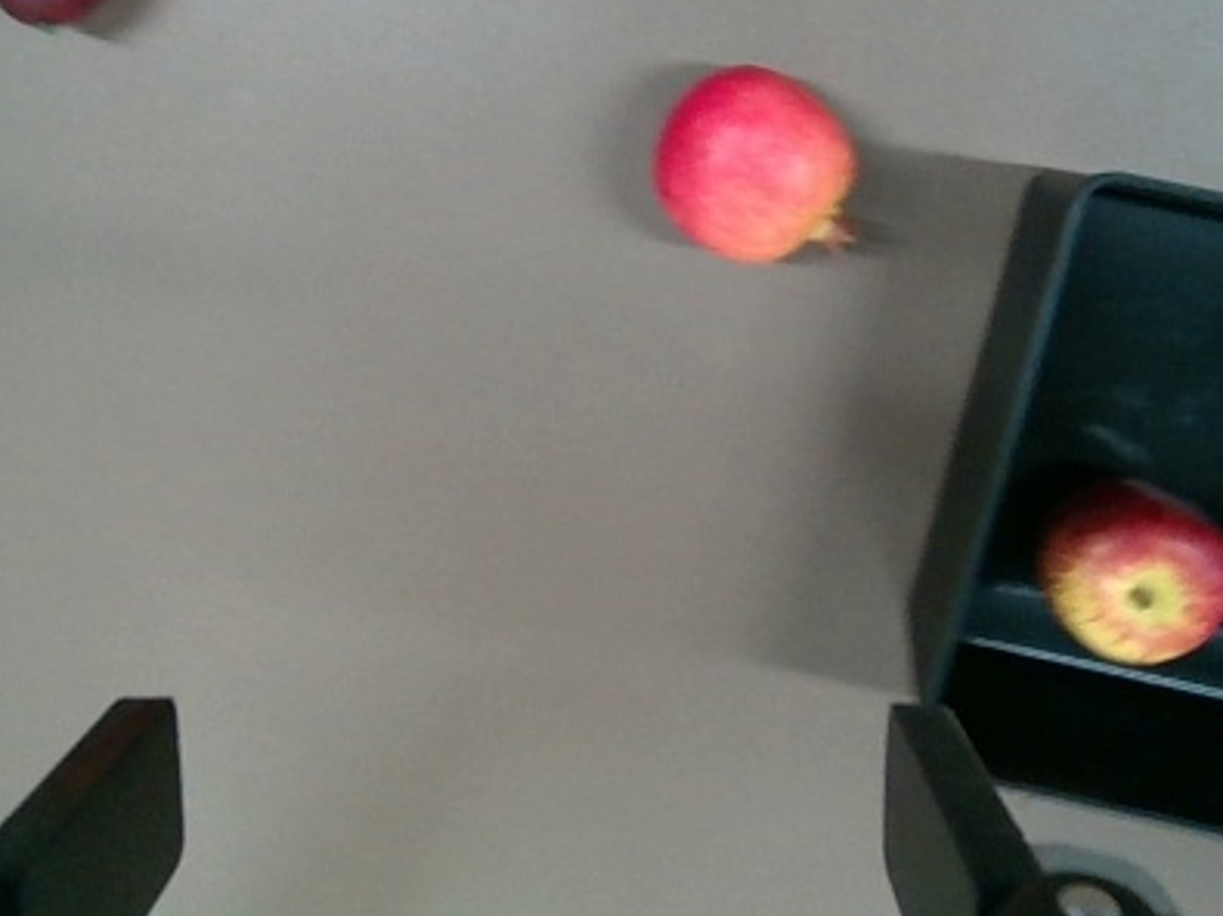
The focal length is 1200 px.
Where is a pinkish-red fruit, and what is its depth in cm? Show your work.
Pixel: (753, 162)
Endpoints: (654, 164), (856, 164)
Size in pixels = 856 - 654 = 202 px
Real size ≈ 7.8 cm
Depth = focal length * real size / size in pixels = 1200 * 7.8 / 202 = 46.3 cm
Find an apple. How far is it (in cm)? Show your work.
Pixel: (1137, 570)
Endpoints: (1072, 635), (1196, 510)
Size in pixels = sqrt((1196 - 1072)^2 + (635 - 510)^2) = 176 px
Real size ≈ 7.1 cm
Depth = focal length * real size / size in pixels = 1200 * 7.1 / 176 = 48.4 cm
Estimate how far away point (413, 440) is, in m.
0.570
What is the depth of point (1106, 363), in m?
0.526
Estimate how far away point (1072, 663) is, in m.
0.561
